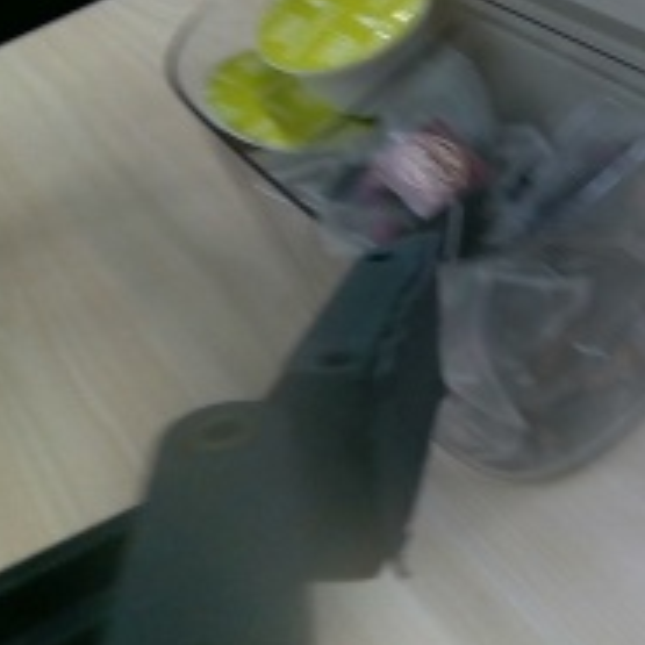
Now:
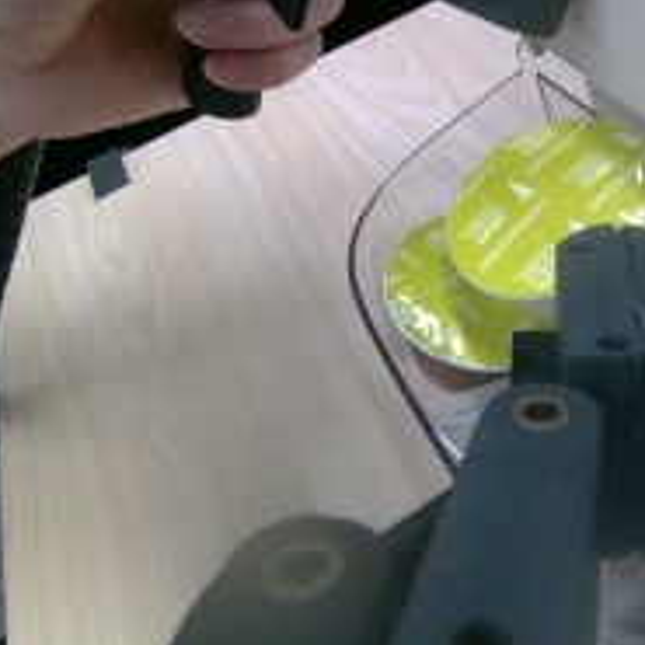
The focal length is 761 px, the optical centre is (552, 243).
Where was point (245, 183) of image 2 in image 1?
[49, 104]
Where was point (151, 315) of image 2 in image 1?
out of view
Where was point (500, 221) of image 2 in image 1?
[300, 24]
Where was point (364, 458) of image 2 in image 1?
[197, 308]
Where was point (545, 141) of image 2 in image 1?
out of view
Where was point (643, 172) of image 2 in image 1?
out of view
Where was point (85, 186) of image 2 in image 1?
out of view
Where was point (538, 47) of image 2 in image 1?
out of view
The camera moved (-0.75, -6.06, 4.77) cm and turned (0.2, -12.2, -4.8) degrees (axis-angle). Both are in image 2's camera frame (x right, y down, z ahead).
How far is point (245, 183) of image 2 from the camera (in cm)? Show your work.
Match in image 1: (49, 104)
Lens distortion: small
With the camera's turn undone = (49, 104) rotated by (-0.2, 12.2, 4.8) degrees = (267, 90)
Disparity in y = 90 - 183 = -93 px
Pixels from centre = 90 - 243 = -153 px
Depth = (focal length · move down - pixels from centre · move ahead) / disparity = (761 · (-6.06) - (-153) · 4.77) / (-93) = (-4611.66 - (-729.81)) / (-93) = -3881.85 / (-93) = 41.7 cm
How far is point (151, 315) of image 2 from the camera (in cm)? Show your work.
Match in image 1: out of view, so can't triangulate
Estimated depth ≈ 35.5 cm
